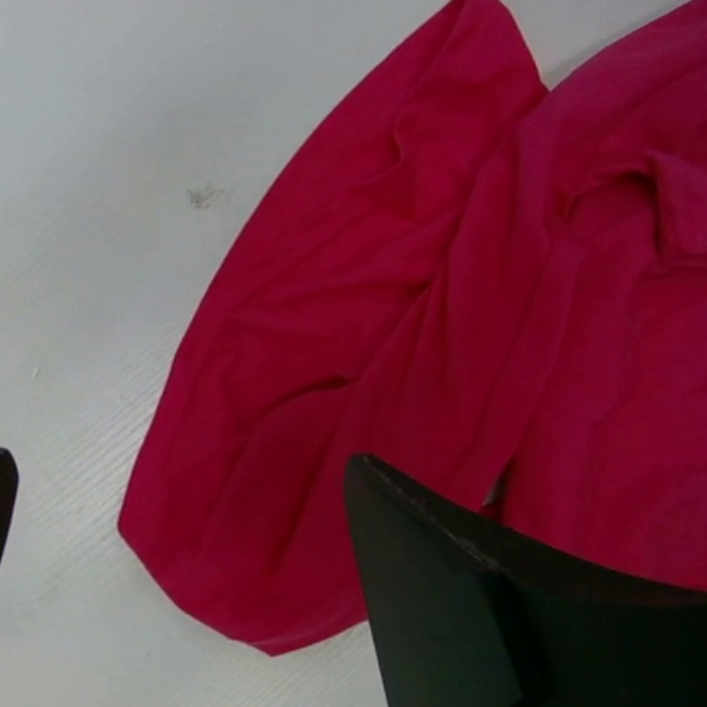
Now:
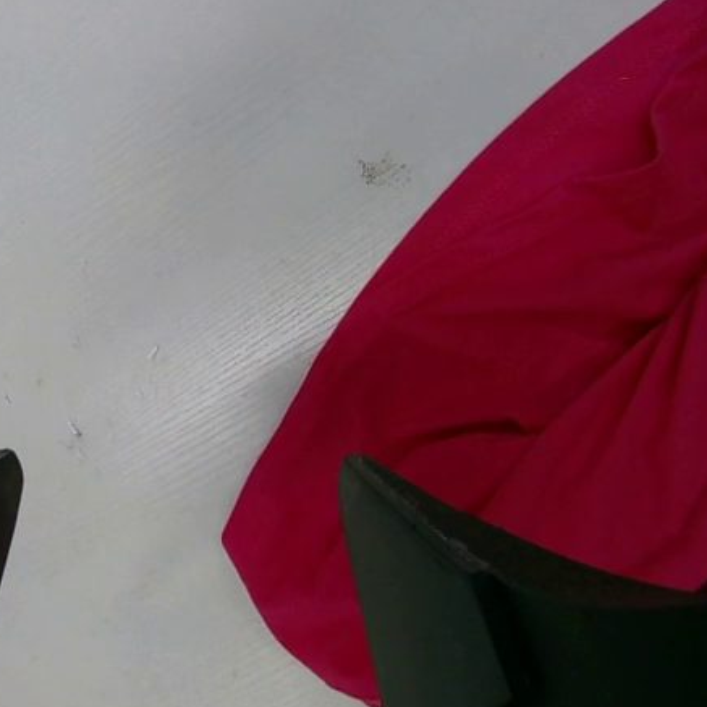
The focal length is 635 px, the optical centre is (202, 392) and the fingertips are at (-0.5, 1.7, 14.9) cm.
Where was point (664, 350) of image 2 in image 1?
[433, 305]
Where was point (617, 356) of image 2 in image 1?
[402, 314]
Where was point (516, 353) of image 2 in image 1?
[332, 323]
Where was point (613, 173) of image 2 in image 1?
[376, 178]
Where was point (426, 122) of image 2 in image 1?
[234, 155]
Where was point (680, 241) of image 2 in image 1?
[432, 222]
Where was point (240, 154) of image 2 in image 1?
[90, 196]
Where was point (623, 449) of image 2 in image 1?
[419, 383]
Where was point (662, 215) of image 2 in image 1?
[416, 205]
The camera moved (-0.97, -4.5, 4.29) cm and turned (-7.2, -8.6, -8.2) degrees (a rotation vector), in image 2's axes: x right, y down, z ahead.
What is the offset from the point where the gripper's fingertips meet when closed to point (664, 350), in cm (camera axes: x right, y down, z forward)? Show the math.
Same point in image 1: (433, 305)
Lens distortion: small
Without the rotation = (433, 305) rotated by (7.2, 8.6, 8.2) degrees = (572, 257)
Parallax in y = 257 - 350 = -93 px
Pixels from centre = 257 - 392 = -135 px
Depth = (focal length × move down - pixels from centre × move ahead) / parallax = (635 × (-4.5) - (-135) × 4.29) / (-93) = (-2857.5 - (-579.15)) / (-93) = -2278.35 / (-93) = 24.5 cm
Right of the camera ≈ 18.1 cm
Down from the camera ≈ -1.7 cm
From the fingertips = (right, down, depth) - fingertips = (18.1, -1.7, 24.5) - (-0.5, 1.7, 14.9) = (18.6, -3.4, 9.6) cm
Between the fingers? no
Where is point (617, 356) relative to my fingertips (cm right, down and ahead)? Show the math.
Same point in image 1: (402, 314)
Lens distortion: small
Without the rotation = (402, 314) rotated by (7.2, 8.6, 8.2) degrees = (535, 263)
Parallax in y = 263 - 356 = -93 px
Pixels from centre = 263 - 392 = -129 px
Depth = (focal length × move down - pixels from centre × move ahead) / parallax = (635 × (-4.5) - (-129) × 4.29) / (-93) = (-2857.5 - (-553.41)) / (-93) = -2304.09 / (-93) = 24.8 cm
Right of the camera ≈ 16.4 cm
Down from the camera ≈ -1.4 cm
From the fingertips = (right, down, depth) - fingertips = (16.4, -1.4, 24.8) - (-0.5, 1.7, 14.9) = (16.9, -3.1, 9.9) cm
Between the fingers? no
